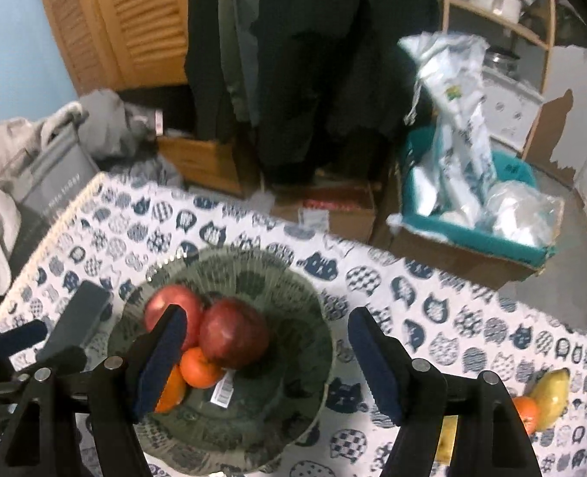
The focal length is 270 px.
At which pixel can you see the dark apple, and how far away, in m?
(234, 340), 0.214 m

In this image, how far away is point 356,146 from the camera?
54.9 centimetres

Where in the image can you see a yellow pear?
[550,392]

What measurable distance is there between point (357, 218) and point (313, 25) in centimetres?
45.6

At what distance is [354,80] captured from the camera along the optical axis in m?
0.44

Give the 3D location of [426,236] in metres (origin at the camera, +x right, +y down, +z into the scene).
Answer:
(0.223, -0.004, 0.405)

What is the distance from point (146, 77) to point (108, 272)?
23.58 inches

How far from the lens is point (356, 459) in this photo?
0.592ft

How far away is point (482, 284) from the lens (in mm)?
454

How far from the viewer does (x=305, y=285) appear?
11.34 inches

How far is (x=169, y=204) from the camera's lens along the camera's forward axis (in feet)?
1.24

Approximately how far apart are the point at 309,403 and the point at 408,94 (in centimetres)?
48.1

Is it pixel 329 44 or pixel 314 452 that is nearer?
pixel 314 452

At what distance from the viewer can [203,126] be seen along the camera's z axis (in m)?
0.55

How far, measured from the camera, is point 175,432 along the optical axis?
0.691ft

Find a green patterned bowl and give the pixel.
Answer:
(302,304)

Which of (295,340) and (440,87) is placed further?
(440,87)

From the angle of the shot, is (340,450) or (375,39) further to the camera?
(375,39)

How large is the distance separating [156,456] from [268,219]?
0.33 meters

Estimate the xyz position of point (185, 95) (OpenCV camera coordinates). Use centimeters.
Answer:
(-35.0, -48.4, 74.8)

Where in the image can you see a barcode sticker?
(221, 390)
